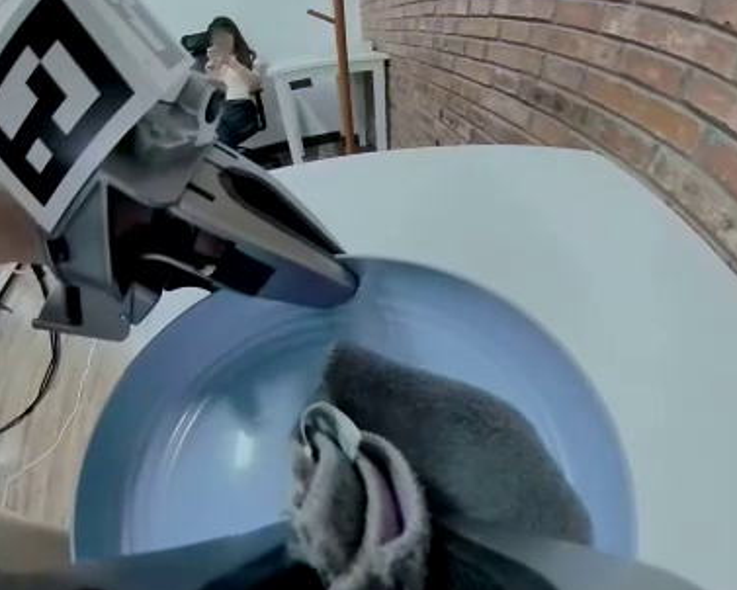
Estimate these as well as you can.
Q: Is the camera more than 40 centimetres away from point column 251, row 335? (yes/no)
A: No.
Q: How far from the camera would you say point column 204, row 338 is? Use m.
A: Approx. 0.159 metres.
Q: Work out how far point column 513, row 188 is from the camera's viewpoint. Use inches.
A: Approx. 12.3 inches.
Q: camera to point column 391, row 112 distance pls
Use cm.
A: Approx. 160.7 centimetres.
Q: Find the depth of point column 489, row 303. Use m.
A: Approx. 0.148 metres.
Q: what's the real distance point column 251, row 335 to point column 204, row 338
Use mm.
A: Approx. 28 millimetres.
